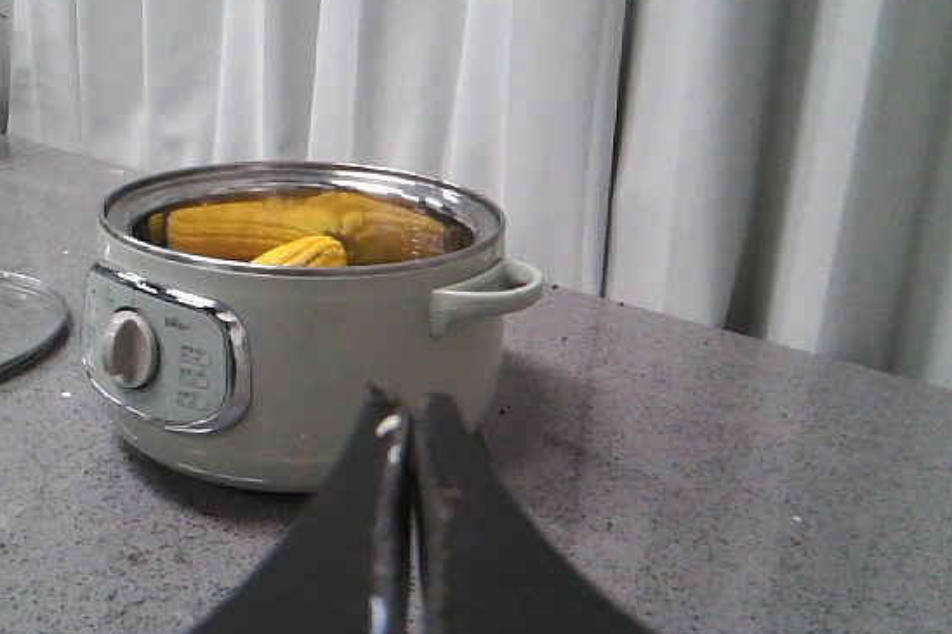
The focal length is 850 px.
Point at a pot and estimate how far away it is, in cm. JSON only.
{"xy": [233, 369], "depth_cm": 40.8}
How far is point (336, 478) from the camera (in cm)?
9.0
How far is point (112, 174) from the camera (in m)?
1.107
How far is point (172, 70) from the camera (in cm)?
108.4
